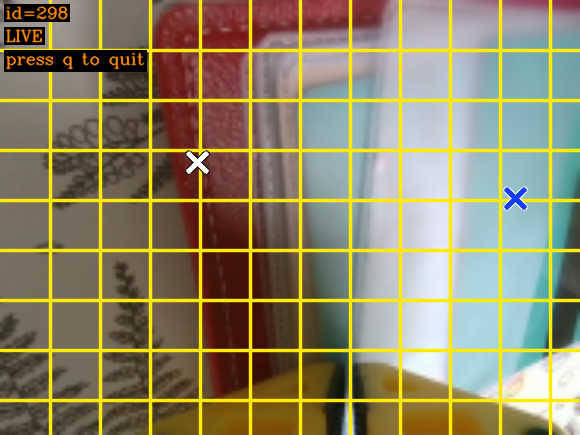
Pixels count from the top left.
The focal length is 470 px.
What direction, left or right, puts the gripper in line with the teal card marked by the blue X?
Right
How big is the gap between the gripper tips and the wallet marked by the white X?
5 cm
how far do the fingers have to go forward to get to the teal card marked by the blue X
2 cm
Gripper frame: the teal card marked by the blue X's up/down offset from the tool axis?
3 cm up
